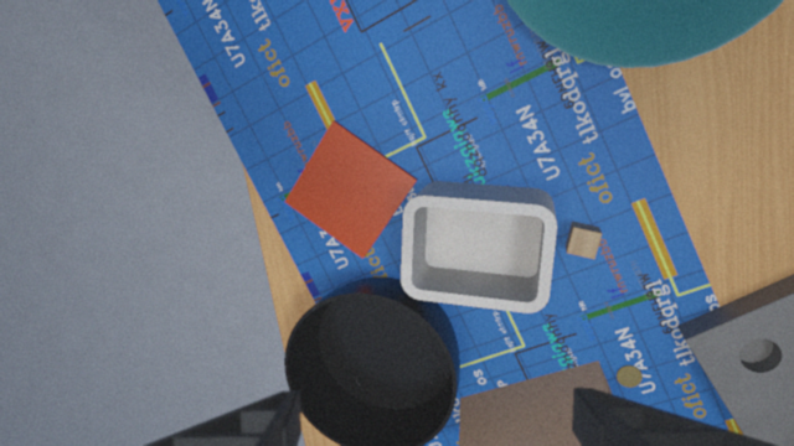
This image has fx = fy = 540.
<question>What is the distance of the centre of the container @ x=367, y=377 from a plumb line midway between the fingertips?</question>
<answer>approximately 16.6 cm</answer>
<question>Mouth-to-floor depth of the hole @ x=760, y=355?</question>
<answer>approximately 1.5 cm</answer>
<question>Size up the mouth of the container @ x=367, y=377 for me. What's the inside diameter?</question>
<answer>approximately 12.9 cm</answer>
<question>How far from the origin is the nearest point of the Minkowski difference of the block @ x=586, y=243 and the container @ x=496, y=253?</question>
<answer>approximately 1.1 cm</answer>
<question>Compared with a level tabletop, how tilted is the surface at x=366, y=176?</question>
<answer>approximately 0 degrees</answer>
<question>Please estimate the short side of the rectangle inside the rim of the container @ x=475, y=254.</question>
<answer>approximately 5.9 cm</answer>
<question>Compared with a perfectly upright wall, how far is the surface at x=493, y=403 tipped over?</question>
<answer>approximately 16 degrees</answer>
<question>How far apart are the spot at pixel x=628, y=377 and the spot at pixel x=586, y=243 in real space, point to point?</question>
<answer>approximately 11.7 cm</answer>
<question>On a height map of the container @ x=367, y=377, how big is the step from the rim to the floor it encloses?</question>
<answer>approximately 5.0 cm</answer>
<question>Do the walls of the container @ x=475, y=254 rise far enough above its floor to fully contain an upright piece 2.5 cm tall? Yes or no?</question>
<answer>yes</answer>
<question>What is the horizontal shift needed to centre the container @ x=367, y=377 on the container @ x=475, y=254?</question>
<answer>approximately 12.9 cm</answer>
